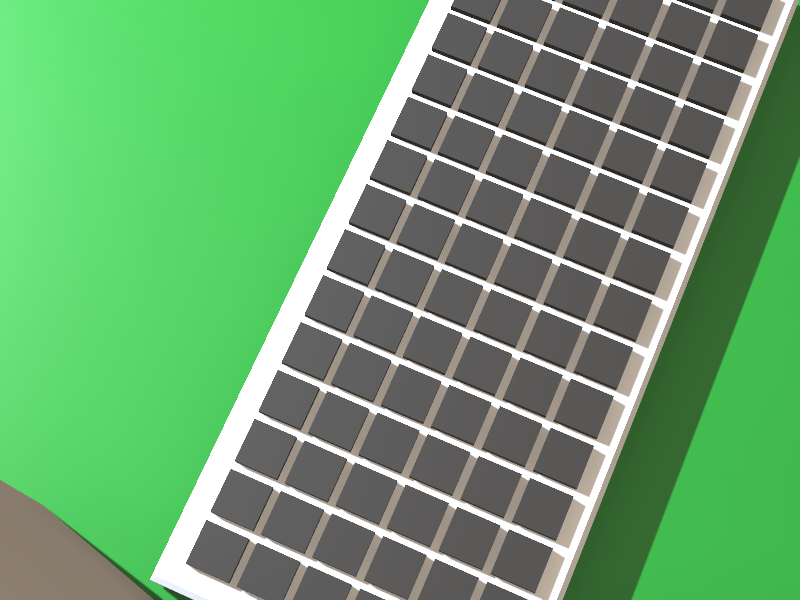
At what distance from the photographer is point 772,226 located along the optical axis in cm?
51.1

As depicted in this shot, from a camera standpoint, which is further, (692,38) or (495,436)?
(692,38)

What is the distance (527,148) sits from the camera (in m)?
0.502

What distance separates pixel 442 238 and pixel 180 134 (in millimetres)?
112

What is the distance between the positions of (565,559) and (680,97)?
0.582ft

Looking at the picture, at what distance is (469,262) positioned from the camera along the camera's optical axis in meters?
0.489

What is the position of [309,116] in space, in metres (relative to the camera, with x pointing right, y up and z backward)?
(-0.035, 0.070, -0.525)

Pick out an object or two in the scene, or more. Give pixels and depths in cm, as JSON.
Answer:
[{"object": "keyboard", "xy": [480, 306], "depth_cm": 48.7}]

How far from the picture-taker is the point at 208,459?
473 mm

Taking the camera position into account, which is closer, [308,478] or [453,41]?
[308,478]

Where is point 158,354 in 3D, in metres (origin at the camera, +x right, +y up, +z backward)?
(-0.088, -0.020, -0.497)

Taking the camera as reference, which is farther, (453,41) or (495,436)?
(453,41)

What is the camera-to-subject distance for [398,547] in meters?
0.460

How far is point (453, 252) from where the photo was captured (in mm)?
490

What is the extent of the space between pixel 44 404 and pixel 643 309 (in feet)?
0.711

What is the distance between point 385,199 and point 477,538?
0.126 metres

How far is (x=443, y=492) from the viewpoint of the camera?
1.535 ft

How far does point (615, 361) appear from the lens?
1.569 feet
